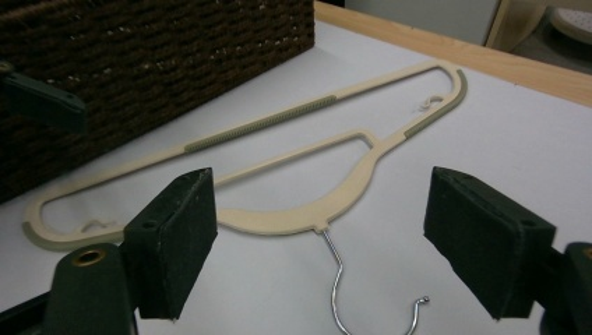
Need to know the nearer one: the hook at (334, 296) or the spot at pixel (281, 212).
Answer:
The hook at (334, 296)
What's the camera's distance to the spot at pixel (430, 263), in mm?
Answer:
183 mm
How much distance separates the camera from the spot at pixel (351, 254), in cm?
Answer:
19.2 cm
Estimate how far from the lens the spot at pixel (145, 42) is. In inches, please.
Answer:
10.1 in
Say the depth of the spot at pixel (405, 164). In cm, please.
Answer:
23.8 cm
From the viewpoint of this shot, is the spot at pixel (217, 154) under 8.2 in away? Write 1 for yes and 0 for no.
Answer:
0
